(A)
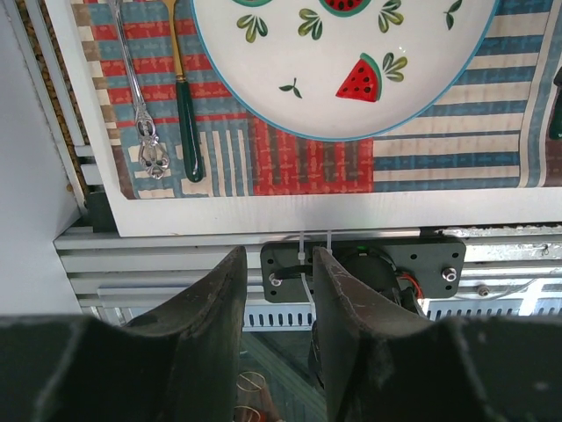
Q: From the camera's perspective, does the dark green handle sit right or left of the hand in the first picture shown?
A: left
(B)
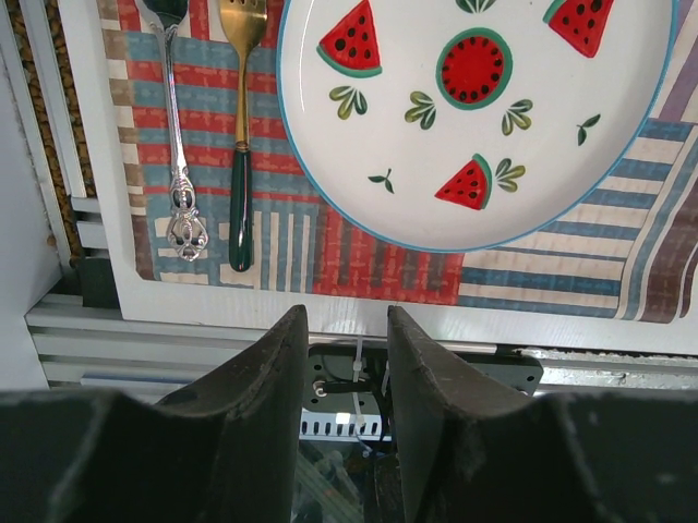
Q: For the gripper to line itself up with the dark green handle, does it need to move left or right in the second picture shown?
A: left
